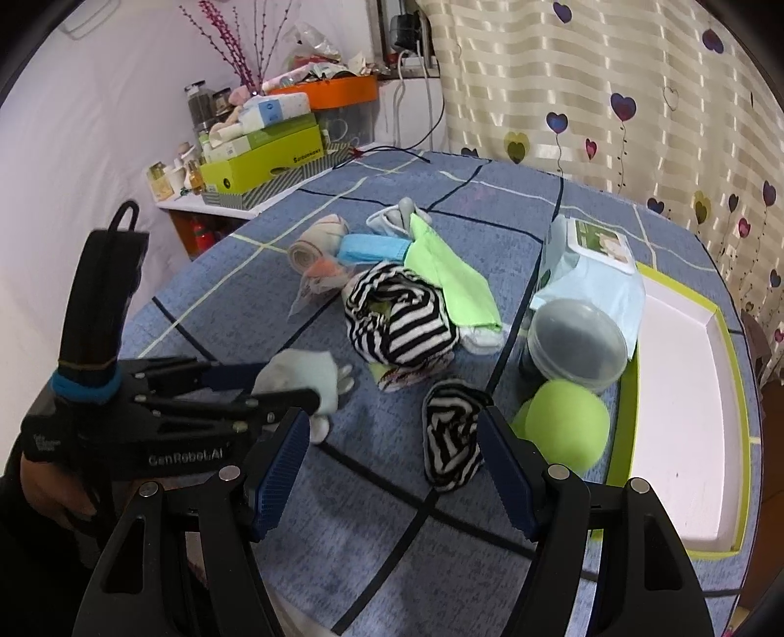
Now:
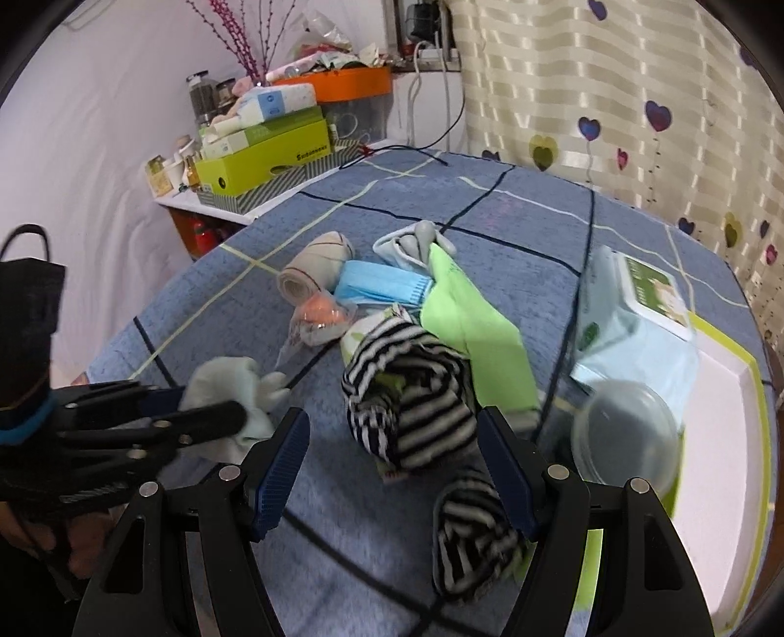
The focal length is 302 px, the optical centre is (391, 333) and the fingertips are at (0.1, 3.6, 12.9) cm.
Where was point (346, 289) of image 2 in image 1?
[345, 255]
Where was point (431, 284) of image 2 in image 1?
[412, 243]
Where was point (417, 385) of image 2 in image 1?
[402, 302]
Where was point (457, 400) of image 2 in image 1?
[434, 314]
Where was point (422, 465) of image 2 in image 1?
[409, 362]
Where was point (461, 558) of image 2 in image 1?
[447, 443]
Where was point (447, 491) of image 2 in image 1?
[431, 390]
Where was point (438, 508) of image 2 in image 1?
[425, 406]
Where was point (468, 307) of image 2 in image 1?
[442, 258]
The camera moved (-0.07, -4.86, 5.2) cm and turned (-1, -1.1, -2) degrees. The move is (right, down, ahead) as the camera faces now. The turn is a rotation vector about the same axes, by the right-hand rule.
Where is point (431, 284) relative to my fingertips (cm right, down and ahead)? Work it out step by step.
Match in image 1: (412, 243)
Lens distortion: small
Without the rotation = (412, 243) rotated by (1, 1.1, 2) degrees = (421, 238)
Shift in y = 238 - 284 = -46 px
Pixels from centre = 238 - 333 = -95 px
Depth = (focal length * move down - pixels from centre * move ahead) / shift = (302 * (-4.86) - (-95) * 5.2) / (-46) = (-1467.72 - (-494)) / (-46) = -973.72 / (-46) = 21.2 cm
Right of the camera = (x - centre x) * depth / focal length = (431 - 391) * 21.2 / 302 = 2.8 cm
Down from the camera = (y - centre y) * depth / focal length = (284 - 333) * 21.2 / 302 = -3.4 cm
From the fingertips = (right, down, depth) - fingertips = (2.8, -3.4, 21.2) - (0.1, 3.6, 12.9) = (2.7, -7.0, 8.3) cm
Between the fingers? no
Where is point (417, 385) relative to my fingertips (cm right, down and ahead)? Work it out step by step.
Match in image 1: (402, 302)
Lens distortion: small
Without the rotation = (402, 302) rotated by (1, 1.1, 2) degrees = (409, 297)
Shift in y = 297 - 385 = -88 px
Pixels from centre = 297 - 333 = -36 px
Depth = (focal length * move down - pixels from centre * move ahead) / shift = (302 * (-4.86) - (-36) * 5.2) / (-88) = (-1467.72 - (-187.2)) / (-88) = -1280.52 / (-88) = 14.6 cm
Right of the camera = (x - centre x) * depth / focal length = (417 - 391) * 14.6 / 302 = 1.3 cm
Down from the camera = (y - centre y) * depth / focal length = (385 - 333) * 14.6 / 302 = 2.5 cm
From the fingertips = (right, down, depth) - fingertips = (1.3, 2.5, 14.6) - (0.1, 3.6, 12.9) = (1.2, -1.1, 1.7) cm
Between the fingers? no
